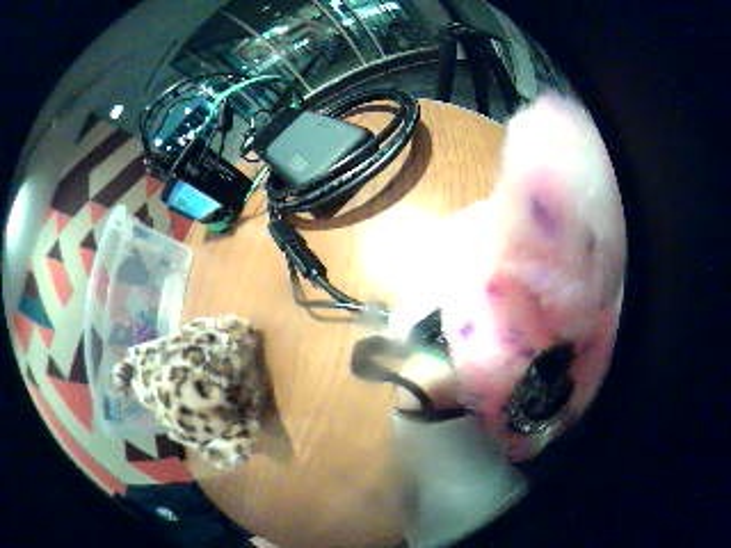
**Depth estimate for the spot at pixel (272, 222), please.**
15.7 cm

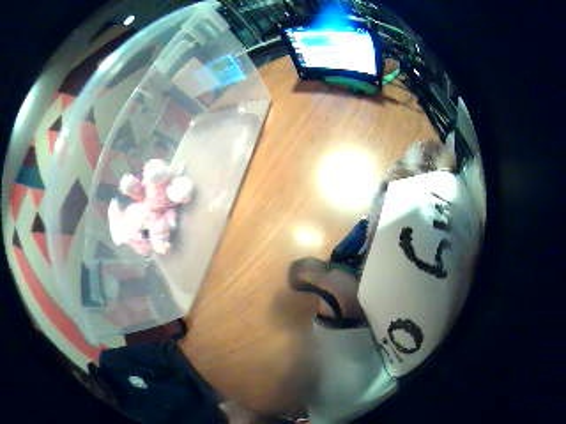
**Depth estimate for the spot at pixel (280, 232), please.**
14.3 cm

